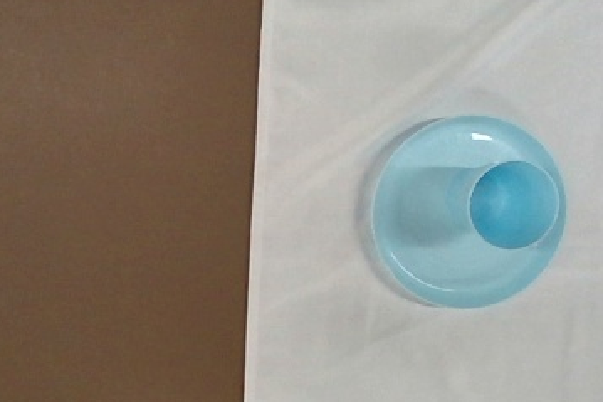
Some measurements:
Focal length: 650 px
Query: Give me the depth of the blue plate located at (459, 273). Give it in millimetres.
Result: Somewhere near 631 mm.
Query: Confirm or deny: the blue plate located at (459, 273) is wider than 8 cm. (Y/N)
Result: Y
